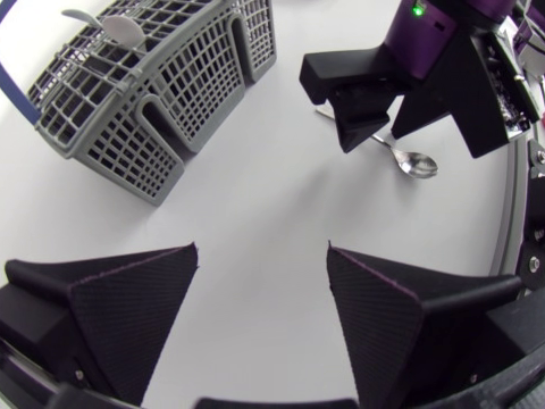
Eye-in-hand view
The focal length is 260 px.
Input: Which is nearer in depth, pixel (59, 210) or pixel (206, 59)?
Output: pixel (206, 59)
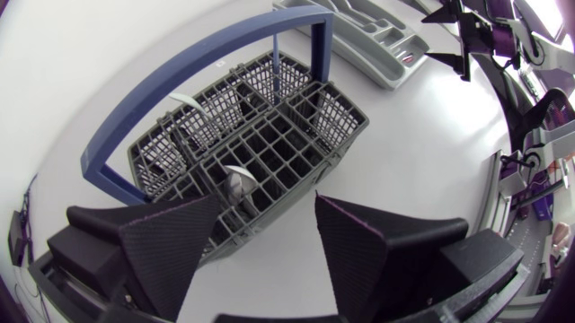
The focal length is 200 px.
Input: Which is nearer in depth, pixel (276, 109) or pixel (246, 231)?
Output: pixel (246, 231)
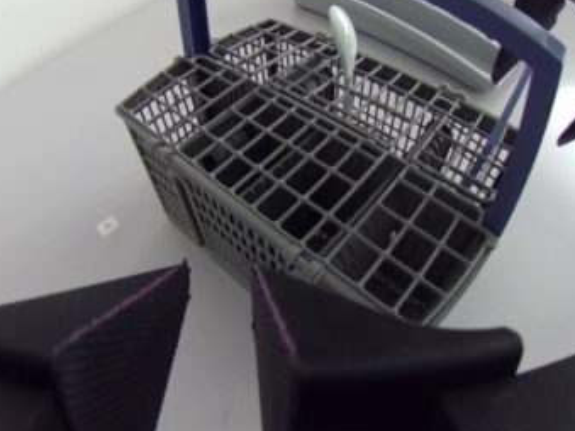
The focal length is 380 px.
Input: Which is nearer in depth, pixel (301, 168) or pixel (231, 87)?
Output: pixel (301, 168)
